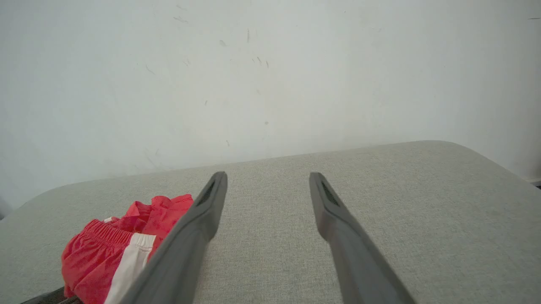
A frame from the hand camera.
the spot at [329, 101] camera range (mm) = 559
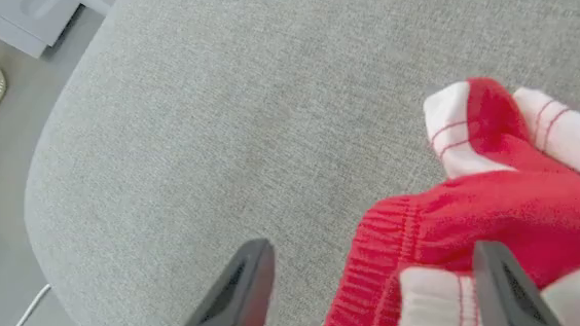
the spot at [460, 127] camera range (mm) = 133
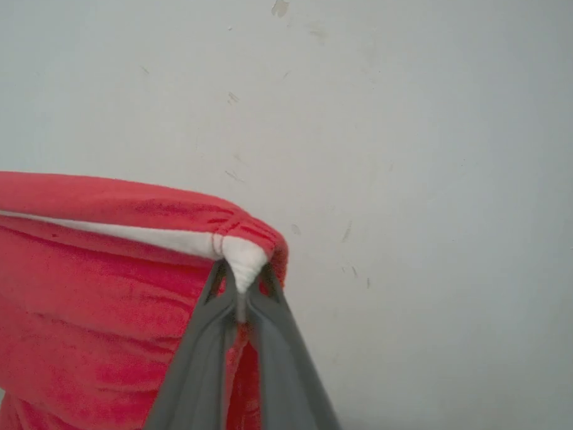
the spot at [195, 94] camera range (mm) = 373
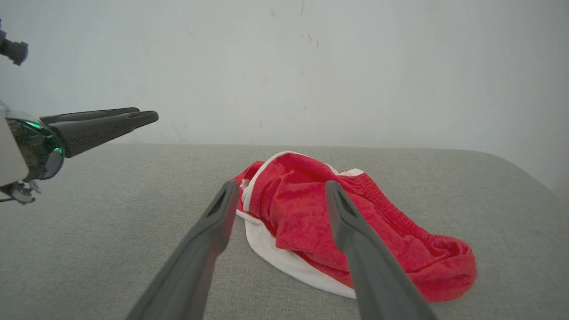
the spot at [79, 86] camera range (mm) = 621
